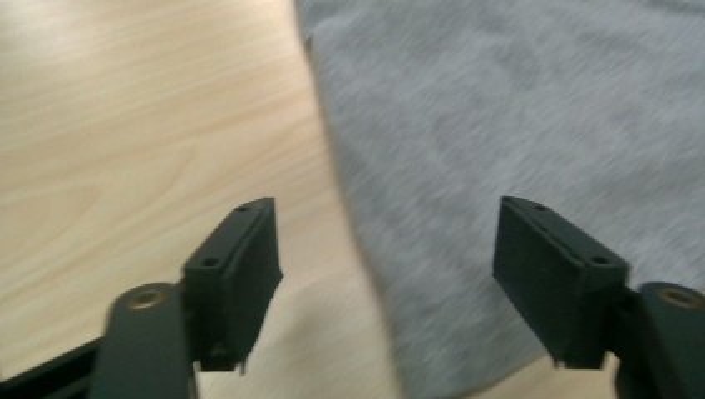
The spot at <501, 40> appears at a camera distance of 20 centimetres.
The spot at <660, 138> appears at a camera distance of 16 centimetres.
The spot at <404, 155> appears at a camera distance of 16 centimetres.
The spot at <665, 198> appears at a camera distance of 15 centimetres.
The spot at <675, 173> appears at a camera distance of 15 centimetres.
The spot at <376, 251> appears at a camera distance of 14 centimetres.
